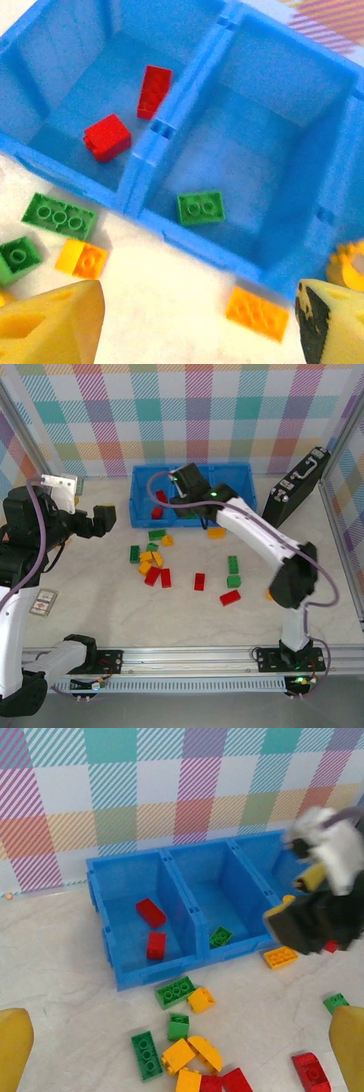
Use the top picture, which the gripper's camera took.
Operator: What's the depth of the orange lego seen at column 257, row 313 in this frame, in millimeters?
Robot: 301
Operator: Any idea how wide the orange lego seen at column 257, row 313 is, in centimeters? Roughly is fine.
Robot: 3
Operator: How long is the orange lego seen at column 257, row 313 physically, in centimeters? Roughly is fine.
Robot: 6
